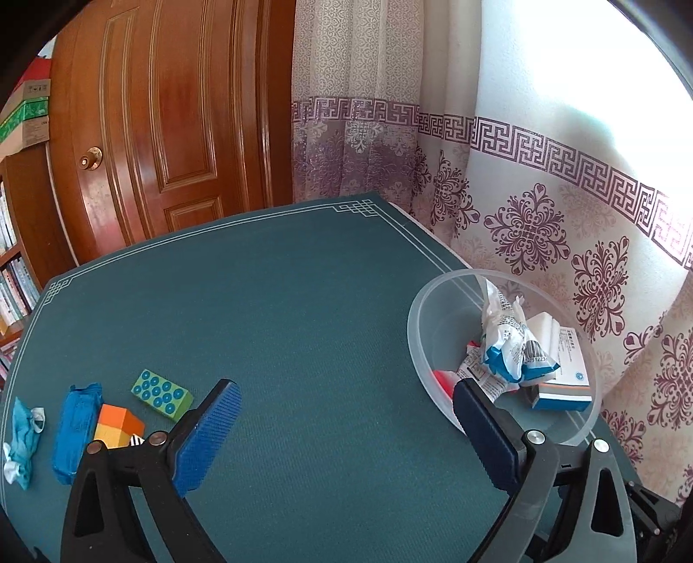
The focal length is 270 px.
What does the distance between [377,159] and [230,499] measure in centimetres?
56.3

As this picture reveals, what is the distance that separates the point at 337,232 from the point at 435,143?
0.915 ft

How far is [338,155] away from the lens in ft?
1.490

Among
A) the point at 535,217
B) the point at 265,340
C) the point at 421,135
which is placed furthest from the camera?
the point at 421,135

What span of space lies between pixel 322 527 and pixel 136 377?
0.221 m

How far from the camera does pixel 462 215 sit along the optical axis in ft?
1.162

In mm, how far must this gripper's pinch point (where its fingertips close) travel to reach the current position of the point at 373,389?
96

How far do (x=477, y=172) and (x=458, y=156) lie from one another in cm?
9.5

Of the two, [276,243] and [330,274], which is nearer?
[330,274]

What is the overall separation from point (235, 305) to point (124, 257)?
0.298 meters

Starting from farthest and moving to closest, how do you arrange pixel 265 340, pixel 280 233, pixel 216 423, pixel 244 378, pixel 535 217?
pixel 280 233 > pixel 535 217 > pixel 265 340 > pixel 244 378 > pixel 216 423

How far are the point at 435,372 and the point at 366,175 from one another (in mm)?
431

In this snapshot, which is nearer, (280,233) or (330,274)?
(330,274)

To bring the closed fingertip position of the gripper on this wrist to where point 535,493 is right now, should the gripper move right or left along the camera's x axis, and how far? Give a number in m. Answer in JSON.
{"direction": "right", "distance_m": 0.046}

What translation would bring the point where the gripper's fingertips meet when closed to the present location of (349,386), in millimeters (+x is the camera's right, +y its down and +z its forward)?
(1, 35, 87)

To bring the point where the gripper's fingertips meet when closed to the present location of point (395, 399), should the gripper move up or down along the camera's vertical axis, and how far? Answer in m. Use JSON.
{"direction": "down", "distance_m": 0.045}

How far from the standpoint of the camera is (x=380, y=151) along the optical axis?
1.519ft

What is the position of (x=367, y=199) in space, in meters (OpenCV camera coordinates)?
(0.038, -0.212, 0.512)

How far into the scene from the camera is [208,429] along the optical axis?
0.259 ft

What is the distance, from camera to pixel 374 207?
1.600 feet

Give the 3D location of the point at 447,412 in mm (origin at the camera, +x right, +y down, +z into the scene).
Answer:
(69, 76, 166)

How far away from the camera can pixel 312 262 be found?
0.346 meters

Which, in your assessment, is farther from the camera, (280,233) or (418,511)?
(280,233)

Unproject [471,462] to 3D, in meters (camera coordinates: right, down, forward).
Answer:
(0.095, 0.123, 0.165)

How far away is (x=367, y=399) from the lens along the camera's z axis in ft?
0.687

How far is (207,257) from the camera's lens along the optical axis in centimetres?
34.7

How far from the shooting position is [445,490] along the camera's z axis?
0.493ft
